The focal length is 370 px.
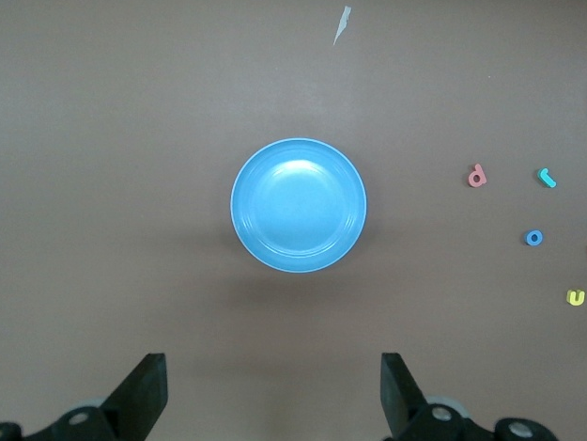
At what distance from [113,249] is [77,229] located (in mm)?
61

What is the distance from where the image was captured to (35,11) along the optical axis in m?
0.509

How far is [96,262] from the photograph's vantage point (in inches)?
22.44

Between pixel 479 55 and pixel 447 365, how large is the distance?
490mm

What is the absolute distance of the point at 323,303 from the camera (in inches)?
22.94

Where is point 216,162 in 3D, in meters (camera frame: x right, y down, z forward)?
(-0.115, -0.087, 0.546)

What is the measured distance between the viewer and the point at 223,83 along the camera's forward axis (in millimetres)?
527

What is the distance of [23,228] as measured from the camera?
560 mm

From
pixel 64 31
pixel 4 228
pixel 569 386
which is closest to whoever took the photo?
pixel 64 31

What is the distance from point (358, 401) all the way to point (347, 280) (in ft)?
0.711

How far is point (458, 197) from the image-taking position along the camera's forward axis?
557mm

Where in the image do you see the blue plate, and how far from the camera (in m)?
(299, 207), 0.552 m

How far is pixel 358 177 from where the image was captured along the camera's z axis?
52.3 centimetres

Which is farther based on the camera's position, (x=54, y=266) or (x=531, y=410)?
(x=531, y=410)

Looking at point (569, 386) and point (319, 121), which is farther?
point (569, 386)

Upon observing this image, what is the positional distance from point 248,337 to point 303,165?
290 mm

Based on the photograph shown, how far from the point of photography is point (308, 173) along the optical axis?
21.40 inches

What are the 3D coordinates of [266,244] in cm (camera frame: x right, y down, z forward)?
(-4.1, 3.7, 55.4)
